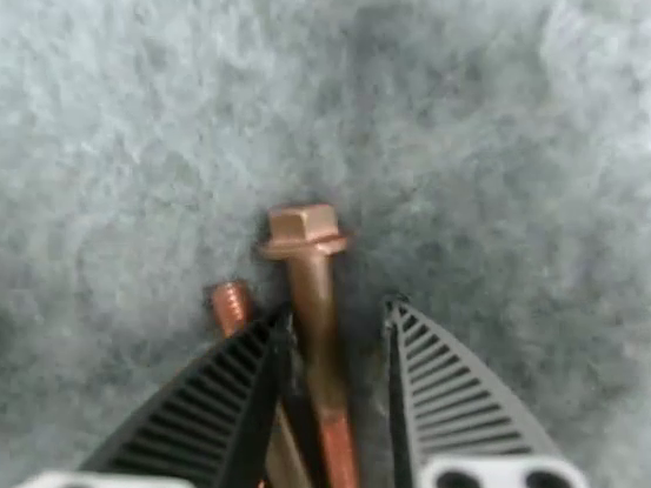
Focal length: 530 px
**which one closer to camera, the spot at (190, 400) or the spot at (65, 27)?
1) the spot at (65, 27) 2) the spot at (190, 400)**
2

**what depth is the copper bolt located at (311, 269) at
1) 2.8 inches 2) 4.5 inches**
2

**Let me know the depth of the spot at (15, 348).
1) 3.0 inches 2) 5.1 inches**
2

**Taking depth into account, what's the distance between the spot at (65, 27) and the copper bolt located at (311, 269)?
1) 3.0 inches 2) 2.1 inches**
1

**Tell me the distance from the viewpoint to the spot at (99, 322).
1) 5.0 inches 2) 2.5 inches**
1

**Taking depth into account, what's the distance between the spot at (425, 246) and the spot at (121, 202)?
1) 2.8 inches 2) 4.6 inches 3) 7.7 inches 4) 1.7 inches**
1

